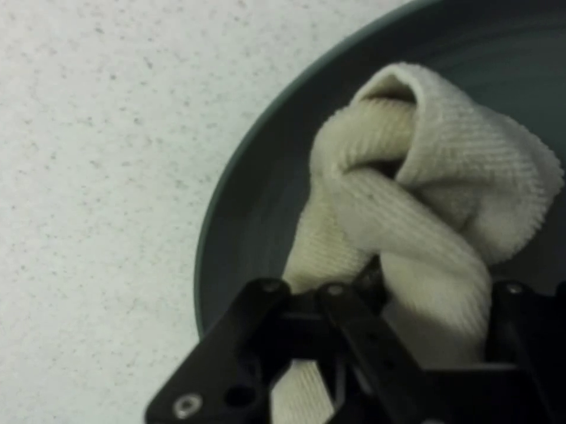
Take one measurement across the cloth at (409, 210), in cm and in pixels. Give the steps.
Actual size ~ 7.4 cm
Opposite edges: (310, 164), (508, 257)
Apparent size = sqrt((508 - 310)**2 + (257 - 164)**2) = 219 px
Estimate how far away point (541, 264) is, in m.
0.17
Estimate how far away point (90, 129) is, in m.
0.18
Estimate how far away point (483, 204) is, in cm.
13.6
